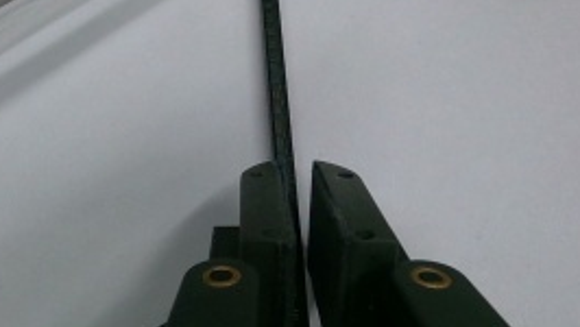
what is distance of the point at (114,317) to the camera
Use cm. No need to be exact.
10 centimeters
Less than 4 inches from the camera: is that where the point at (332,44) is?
no
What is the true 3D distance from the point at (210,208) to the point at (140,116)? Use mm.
33 millimeters
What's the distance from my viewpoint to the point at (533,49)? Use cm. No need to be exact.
15 centimeters
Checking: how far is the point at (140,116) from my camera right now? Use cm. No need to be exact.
12 centimeters
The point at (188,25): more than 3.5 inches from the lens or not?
yes
